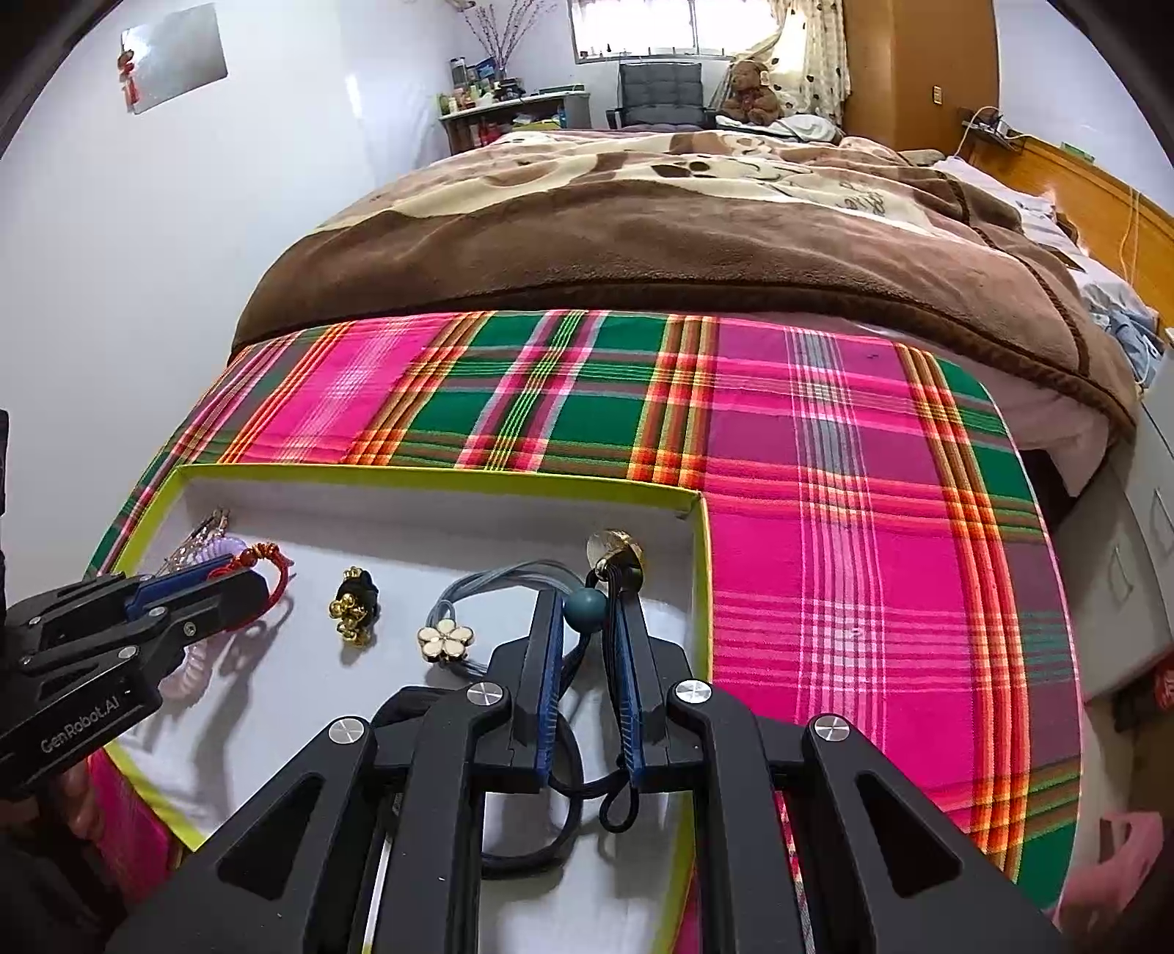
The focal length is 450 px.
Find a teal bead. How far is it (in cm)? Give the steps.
Location: (585, 607)
Opposite edges: (582, 634), (588, 588)
Size in the image = √((588 − 582)² + (634 − 588)²) = 46 px
Physical size ≈ 1.3 cm
Distance from the camera = focal length × physical size ÷ size in the image = 450 × 1.3 ÷ 46 = 12.7 cm
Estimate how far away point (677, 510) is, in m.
0.14
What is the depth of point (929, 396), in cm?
18.8
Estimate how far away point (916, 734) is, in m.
0.10
